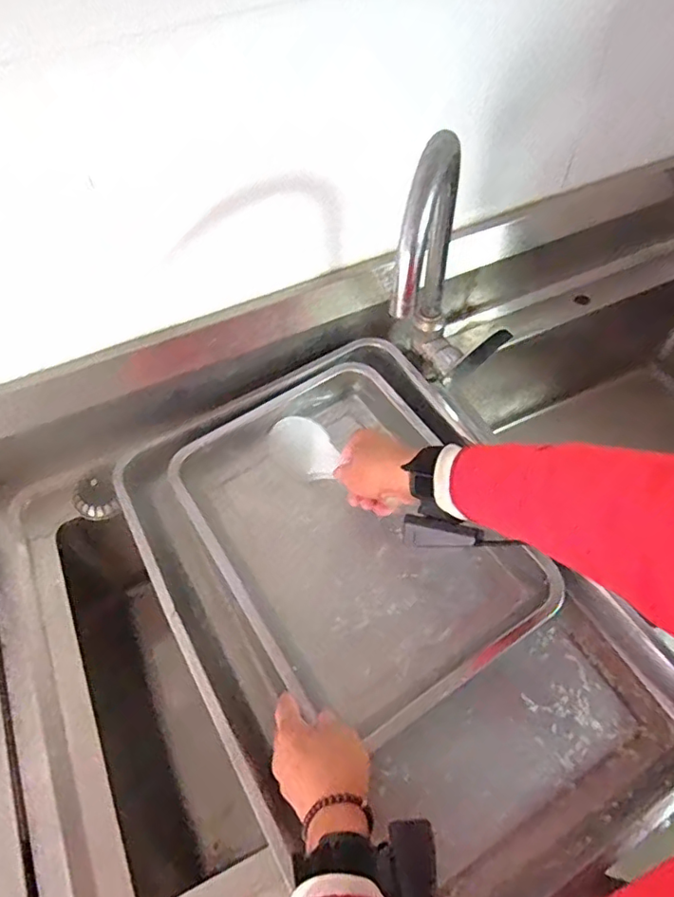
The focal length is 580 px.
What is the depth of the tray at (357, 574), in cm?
64.4
